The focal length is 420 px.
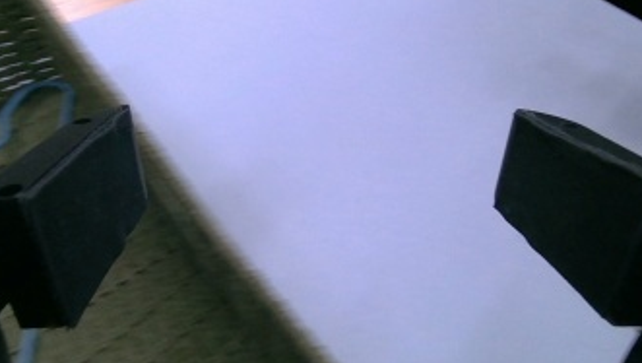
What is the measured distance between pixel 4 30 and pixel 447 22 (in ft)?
1.368

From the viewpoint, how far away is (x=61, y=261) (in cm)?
6.6

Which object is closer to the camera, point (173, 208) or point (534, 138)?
point (534, 138)

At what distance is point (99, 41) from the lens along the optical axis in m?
0.364

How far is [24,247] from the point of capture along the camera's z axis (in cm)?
6.1

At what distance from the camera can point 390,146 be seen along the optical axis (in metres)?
0.359

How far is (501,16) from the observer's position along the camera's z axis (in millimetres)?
501

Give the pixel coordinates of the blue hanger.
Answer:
(6, 121)

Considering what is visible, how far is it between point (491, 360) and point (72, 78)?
33.2cm

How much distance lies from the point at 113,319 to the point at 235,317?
7.1cm

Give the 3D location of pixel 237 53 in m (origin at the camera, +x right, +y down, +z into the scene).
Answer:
(-0.078, -0.120, 0.387)

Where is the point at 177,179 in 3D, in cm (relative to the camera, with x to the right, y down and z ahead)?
(-6.2, -0.1, 18.0)

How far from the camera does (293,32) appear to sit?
418 mm

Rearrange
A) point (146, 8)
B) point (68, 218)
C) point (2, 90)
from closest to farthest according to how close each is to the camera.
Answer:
point (68, 218) → point (2, 90) → point (146, 8)

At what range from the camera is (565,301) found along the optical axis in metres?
0.310

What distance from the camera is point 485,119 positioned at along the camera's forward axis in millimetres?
398

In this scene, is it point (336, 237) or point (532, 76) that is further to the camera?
point (532, 76)

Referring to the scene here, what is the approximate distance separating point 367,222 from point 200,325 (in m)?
0.136
